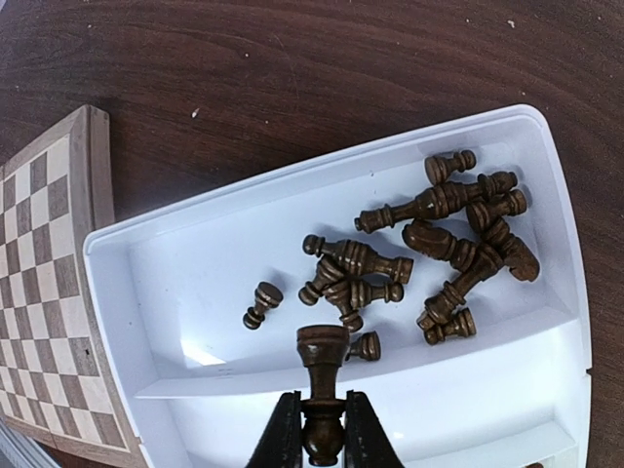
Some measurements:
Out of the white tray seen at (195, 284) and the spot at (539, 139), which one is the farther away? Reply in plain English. Looking at the white tray seen at (195, 284) and the spot at (539, 139), the one further back is the white tray seen at (195, 284).
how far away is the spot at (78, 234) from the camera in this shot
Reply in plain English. The depth at the spot at (78, 234) is 19.5 cm.
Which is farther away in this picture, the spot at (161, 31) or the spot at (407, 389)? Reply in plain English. Comparing how far the spot at (161, 31) and the spot at (407, 389) are from the camera, the farther is the spot at (161, 31).
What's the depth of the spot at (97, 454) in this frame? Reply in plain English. The estimated depth of the spot at (97, 454) from the camera is 19.2 cm.
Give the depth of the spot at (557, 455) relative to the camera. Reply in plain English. Along the camera's viewing axis, the spot at (557, 455) is 14.3 cm out.
